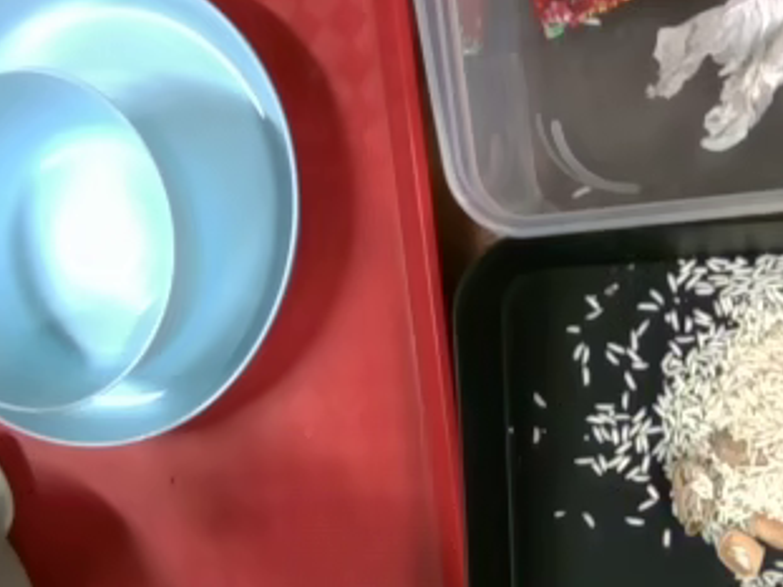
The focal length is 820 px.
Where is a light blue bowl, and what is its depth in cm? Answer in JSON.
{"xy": [26, 220], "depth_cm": 33.5}
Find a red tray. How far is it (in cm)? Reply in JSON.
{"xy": [245, 545], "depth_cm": 33.3}
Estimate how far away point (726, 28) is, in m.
0.239
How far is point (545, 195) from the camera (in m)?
0.288
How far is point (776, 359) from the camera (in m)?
0.276
